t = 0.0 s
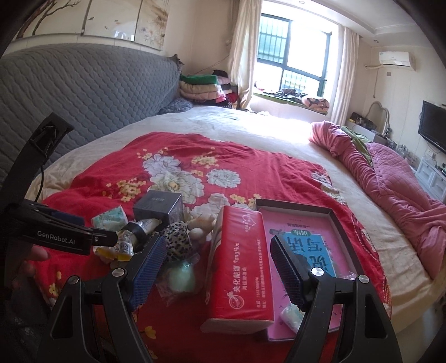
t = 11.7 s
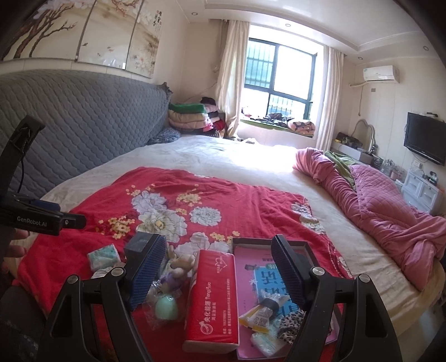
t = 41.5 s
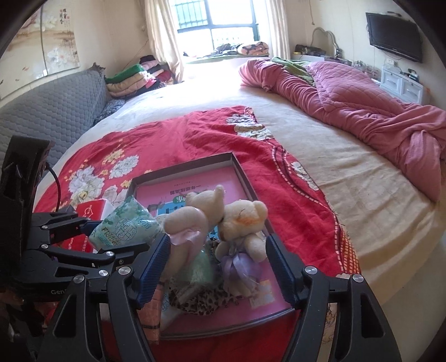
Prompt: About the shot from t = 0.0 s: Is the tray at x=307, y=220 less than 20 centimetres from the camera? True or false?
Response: False.

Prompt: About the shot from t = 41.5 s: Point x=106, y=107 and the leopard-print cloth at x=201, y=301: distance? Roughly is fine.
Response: Around 181 centimetres.

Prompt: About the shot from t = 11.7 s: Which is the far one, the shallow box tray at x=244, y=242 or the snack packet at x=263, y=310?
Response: The shallow box tray.

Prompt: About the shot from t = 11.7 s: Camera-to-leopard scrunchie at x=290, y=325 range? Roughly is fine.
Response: Around 20 centimetres.

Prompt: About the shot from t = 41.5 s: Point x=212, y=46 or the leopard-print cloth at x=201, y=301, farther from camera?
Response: Point x=212, y=46.

